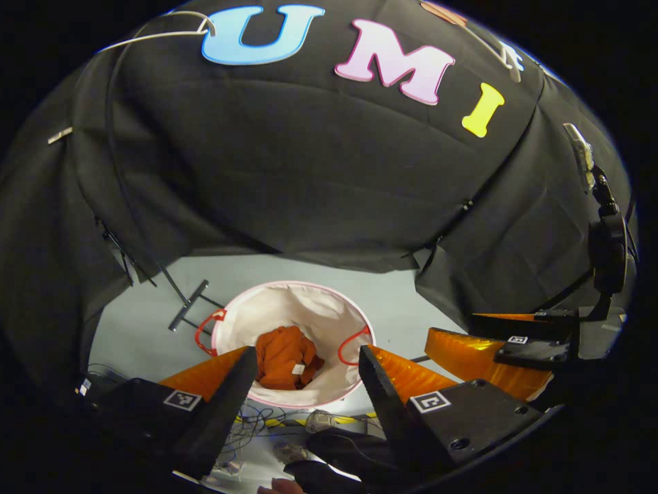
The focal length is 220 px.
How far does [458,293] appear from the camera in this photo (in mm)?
1273

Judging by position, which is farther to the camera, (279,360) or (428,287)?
(428,287)

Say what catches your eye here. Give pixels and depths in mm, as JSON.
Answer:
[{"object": "orange garment", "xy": [283, 357], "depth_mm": 538}, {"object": "white hamper", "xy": [310, 309], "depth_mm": 560}]

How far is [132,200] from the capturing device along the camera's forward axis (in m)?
0.571

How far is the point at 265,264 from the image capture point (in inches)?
43.35

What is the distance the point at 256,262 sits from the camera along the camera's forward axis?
1.095 metres

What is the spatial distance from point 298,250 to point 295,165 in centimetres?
50.9

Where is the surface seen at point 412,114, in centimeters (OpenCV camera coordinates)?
(27.9, -48.1, 54.5)

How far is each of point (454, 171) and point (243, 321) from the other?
0.993 m

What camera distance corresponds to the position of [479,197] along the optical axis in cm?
94.7

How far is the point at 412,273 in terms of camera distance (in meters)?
1.396

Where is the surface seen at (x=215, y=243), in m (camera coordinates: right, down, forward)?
(-0.541, -0.019, 0.948)

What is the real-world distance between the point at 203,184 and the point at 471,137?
1053 mm

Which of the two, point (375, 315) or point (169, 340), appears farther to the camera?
point (375, 315)

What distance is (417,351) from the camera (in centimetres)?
100.3

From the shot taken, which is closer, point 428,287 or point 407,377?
point 407,377

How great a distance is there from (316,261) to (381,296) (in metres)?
0.434

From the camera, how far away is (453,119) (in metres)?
0.560
